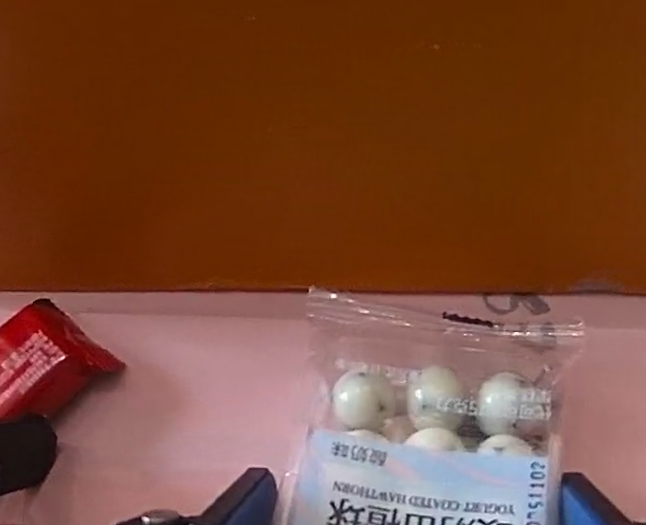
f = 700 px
Measured from the camera, point <319, 99> is 15.3 cm away.
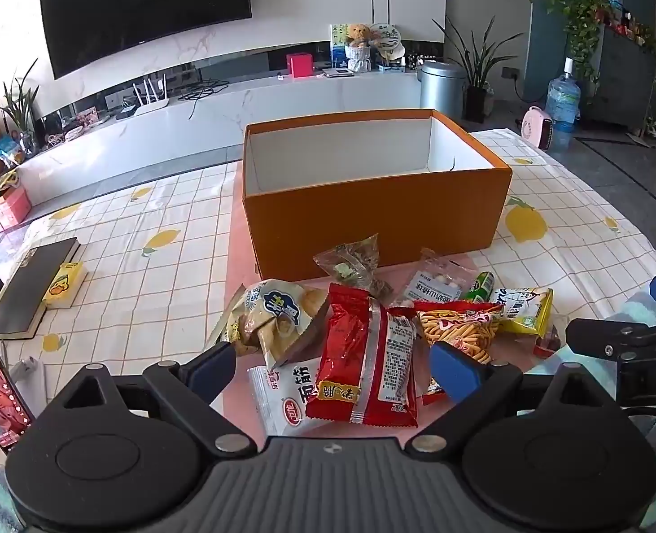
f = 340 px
Measured from the camera, point <606, 196> is 124.9 cm away.
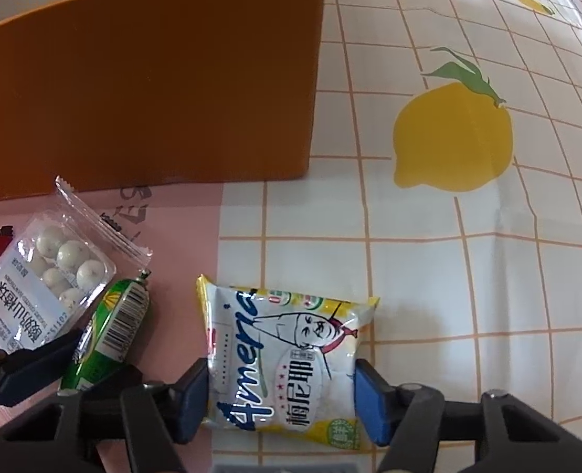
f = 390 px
Measured from the camera, point <11, 344> is 14.4 cm away.
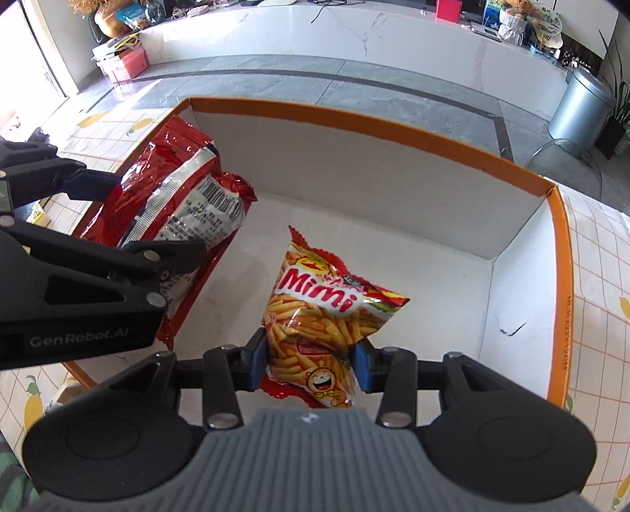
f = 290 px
Measured from the camera, point <216, 154> is 15.1 cm away.
